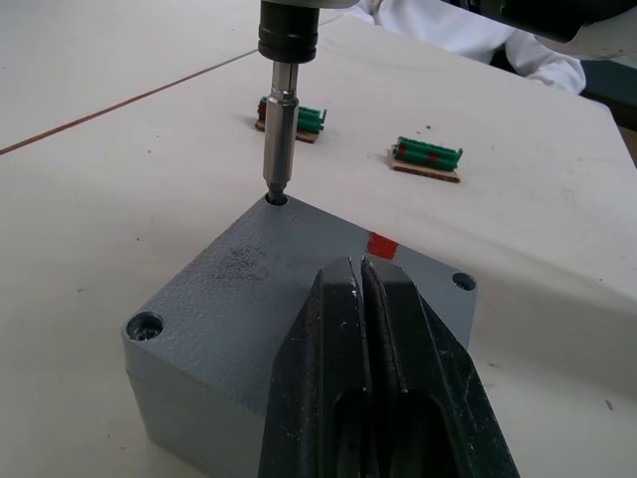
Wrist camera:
> Tell me the distance between the spot at [403, 324] and the lid at [262, 285]. Use mm.
~50 mm.
> Estimate how far from the lens the lid at [262, 285] is. Use mm.
~107 mm.
> Could you check which is nearer to the camera, the spot at [403, 324] or the spot at [311, 112]?
The spot at [403, 324].
> How far does the spot at [633, 267] lie from the point of view of this shot in mm?
~257 mm.
> Assess if the spot at [200, 266] is at a larger distance from the camera than the spot at [384, 134]. True or false?
False.
> As seen in the photo, which lies farther from the camera: the spot at [72, 457] or the spot at [129, 87]?
The spot at [129, 87].
